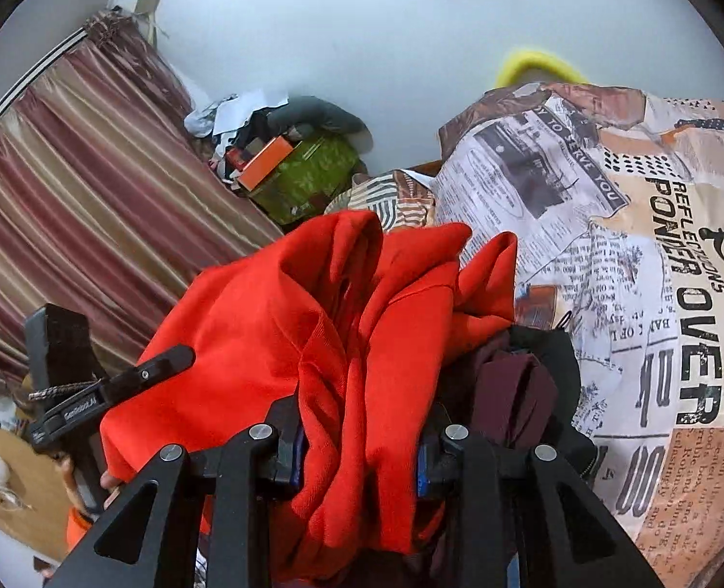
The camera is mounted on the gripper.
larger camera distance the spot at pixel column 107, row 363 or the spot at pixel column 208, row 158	spot at pixel column 208, row 158
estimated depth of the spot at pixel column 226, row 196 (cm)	140.7
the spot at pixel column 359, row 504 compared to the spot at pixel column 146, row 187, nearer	spot at pixel column 359, row 504
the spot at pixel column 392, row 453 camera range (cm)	7.3
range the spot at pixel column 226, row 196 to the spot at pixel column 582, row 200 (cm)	155.5
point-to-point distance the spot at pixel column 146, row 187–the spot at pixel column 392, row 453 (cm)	165.5
